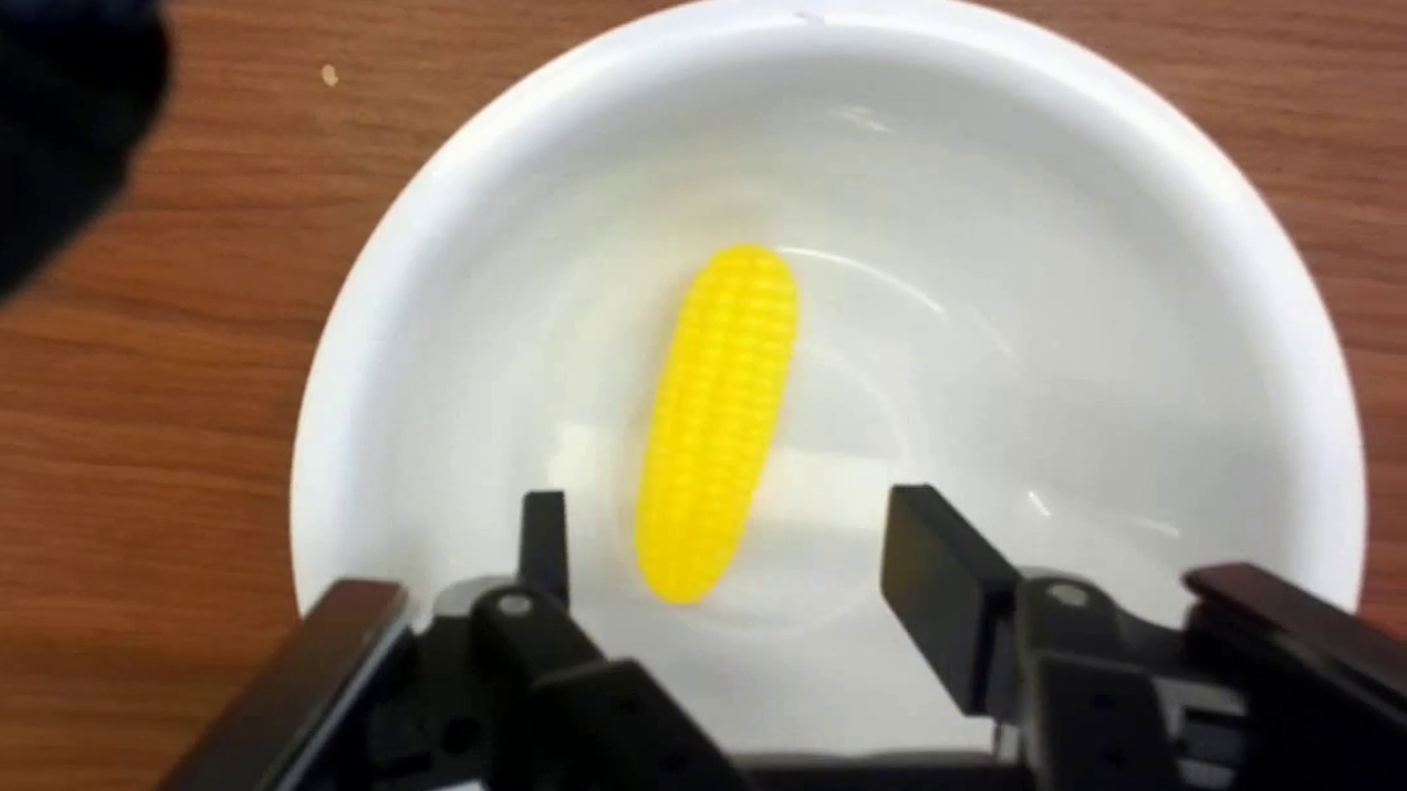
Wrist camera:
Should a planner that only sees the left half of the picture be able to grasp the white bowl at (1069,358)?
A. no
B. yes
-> A
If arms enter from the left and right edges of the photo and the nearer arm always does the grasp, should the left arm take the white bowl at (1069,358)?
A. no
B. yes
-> A
